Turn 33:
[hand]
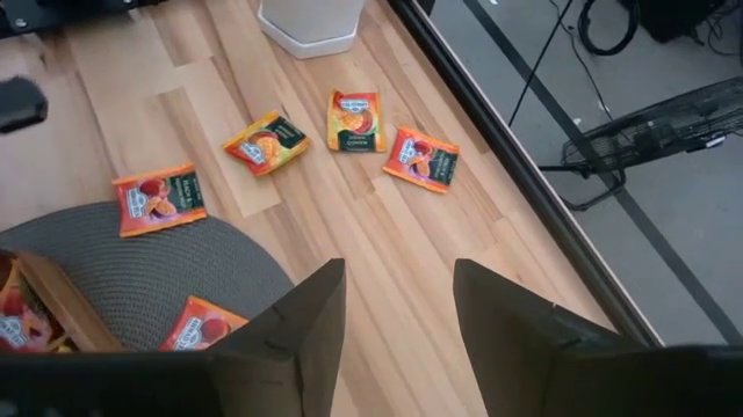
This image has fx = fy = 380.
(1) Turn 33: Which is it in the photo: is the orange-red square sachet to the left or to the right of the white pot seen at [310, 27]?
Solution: right
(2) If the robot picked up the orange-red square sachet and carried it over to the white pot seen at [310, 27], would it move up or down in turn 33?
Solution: up
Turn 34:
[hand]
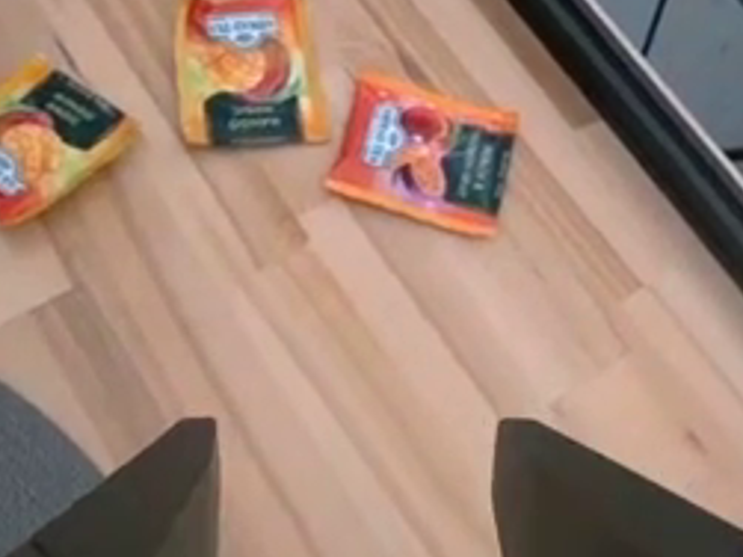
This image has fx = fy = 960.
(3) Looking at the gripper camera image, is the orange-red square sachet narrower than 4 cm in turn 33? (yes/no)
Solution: no
